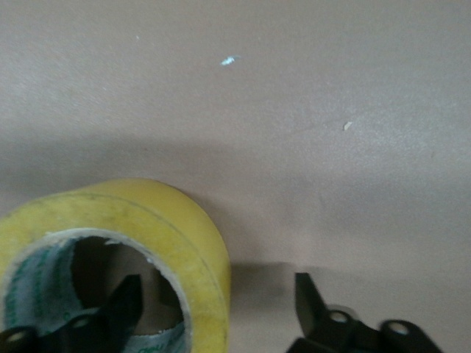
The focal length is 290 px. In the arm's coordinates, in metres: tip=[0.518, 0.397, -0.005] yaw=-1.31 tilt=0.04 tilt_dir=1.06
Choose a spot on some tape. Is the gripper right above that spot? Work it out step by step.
Tape: pixel (144, 215)
Where the gripper would land: (218, 281)
Error right in the picture ≈ -0.022 m
Error up in the picture ≈ 0.051 m
Picture right, in the arm's axes = (cos(yaw), sin(yaw)) = (cos(-1.31), sin(-1.31)) = (0.258, -0.966)
Picture up, in the arm's axes = (-sin(yaw), cos(yaw)) = (0.966, 0.258)
Move = error right × picture right + error up × picture up = -0.022 × (0.258, -0.966) + 0.051 × (0.966, 0.258) = (0.044, 0.034) m
New position = tip + move = (0.518, 0.397) + (0.044, 0.034) = (0.562, 0.431) m
Distance to move = √(0.044² + 0.034²) = 0.056 m
Lined up (within 0.02 m)? 0.056 ≥ 0.02, so no
